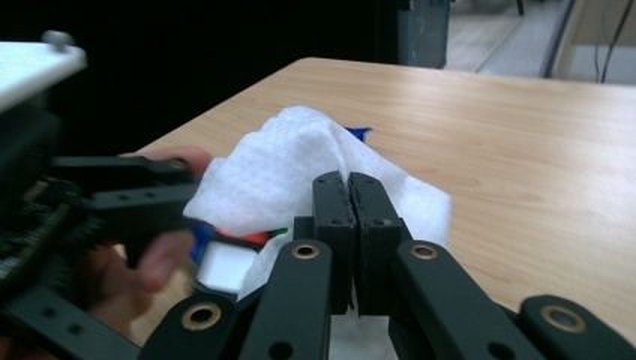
* **estimated depth of the point at <144, 107>:** 0.994m.
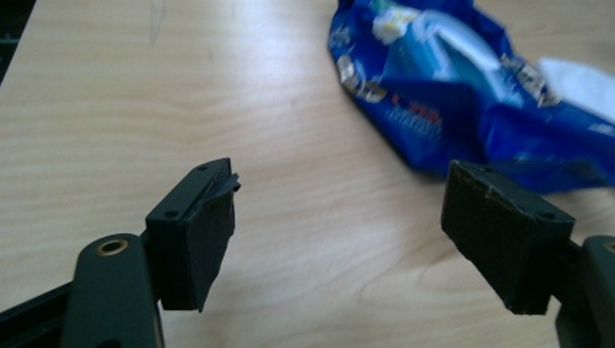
* **estimated depth of the point at <277, 329>:** 0.114m.
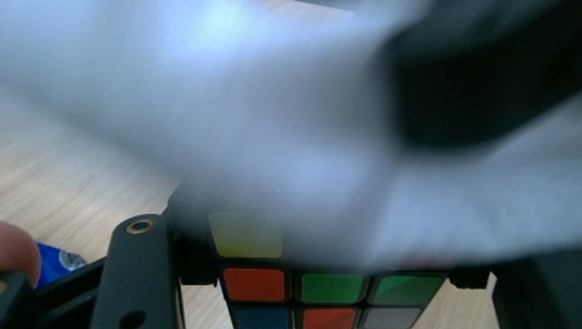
* **estimated depth of the point at <279, 291>:** 0.079m.
